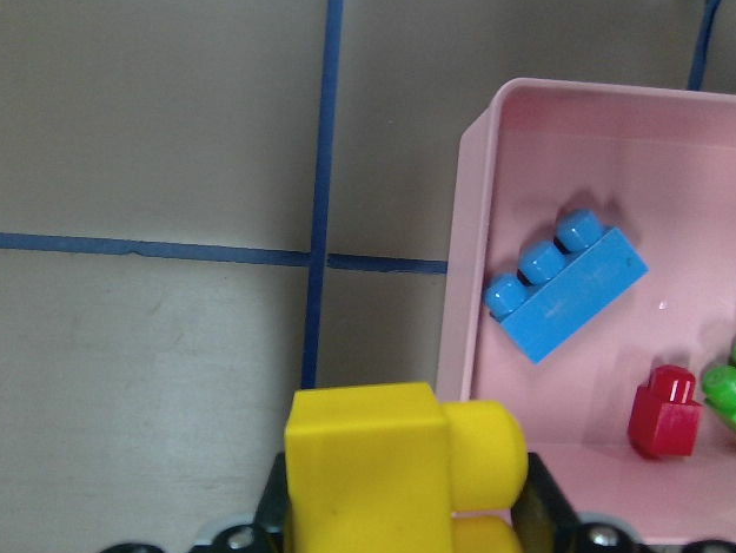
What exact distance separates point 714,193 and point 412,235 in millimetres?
219

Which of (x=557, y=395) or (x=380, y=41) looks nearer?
(x=380, y=41)

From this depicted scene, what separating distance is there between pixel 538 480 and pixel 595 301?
0.843 feet

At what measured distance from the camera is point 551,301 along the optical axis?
0.367 meters

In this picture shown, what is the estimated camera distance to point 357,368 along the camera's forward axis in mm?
406

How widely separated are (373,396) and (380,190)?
0.806 ft

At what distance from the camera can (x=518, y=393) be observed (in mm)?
418

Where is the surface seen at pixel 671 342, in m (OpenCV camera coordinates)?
(0.230, 0.050, 0.413)

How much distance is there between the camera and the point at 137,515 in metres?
0.424

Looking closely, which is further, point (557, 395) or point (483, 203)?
point (557, 395)

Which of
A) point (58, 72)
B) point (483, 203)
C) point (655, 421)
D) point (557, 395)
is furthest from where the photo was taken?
point (557, 395)

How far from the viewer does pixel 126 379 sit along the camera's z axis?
1.313ft

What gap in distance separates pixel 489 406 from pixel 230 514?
34.6 centimetres

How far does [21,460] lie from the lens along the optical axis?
1.343 ft

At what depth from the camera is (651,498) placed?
342 millimetres

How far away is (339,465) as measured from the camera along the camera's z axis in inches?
5.20

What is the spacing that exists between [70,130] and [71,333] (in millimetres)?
139

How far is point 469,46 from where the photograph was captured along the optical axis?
35.9 cm

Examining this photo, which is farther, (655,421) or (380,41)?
(655,421)

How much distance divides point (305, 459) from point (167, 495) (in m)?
0.343

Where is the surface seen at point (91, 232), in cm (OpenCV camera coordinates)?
(-18.7, -2.9, 37.5)

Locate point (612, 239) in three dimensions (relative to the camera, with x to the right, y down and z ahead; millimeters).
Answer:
(161, -24, 360)

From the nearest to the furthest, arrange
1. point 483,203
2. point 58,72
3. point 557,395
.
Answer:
point 483,203, point 58,72, point 557,395
